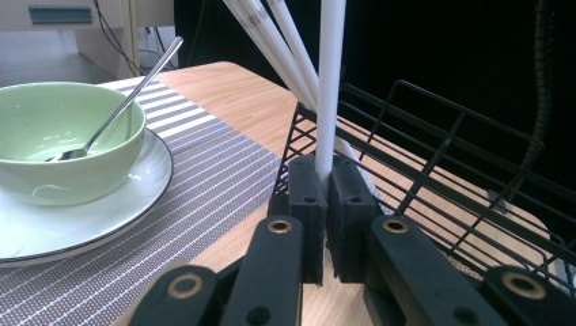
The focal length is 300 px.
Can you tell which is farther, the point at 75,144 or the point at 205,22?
the point at 205,22

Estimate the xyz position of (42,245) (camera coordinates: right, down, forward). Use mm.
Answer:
(-176, 59, 209)

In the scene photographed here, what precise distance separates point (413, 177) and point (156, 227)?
0.209 metres

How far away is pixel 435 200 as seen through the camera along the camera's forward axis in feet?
1.194

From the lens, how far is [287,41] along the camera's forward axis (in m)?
0.167

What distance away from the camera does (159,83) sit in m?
0.455

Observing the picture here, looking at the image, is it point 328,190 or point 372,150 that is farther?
point 372,150

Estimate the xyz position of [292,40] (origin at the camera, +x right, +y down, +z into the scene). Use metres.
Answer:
(0.002, -0.069, 0.164)

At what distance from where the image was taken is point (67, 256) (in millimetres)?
192

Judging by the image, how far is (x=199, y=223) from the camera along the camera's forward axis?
0.267m

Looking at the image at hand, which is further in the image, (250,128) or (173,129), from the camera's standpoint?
(250,128)

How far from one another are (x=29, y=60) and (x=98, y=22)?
1.939ft

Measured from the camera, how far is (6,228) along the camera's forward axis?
214 mm

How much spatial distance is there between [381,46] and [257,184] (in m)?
0.616

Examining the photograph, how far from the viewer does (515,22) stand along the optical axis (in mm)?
575

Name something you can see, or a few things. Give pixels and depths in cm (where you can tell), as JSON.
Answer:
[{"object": "metal spoon", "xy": [152, 74], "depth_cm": 27.4}, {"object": "stick", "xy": [330, 82]}]

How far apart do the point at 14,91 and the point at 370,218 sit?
0.998ft

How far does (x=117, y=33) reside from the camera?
1.367 m
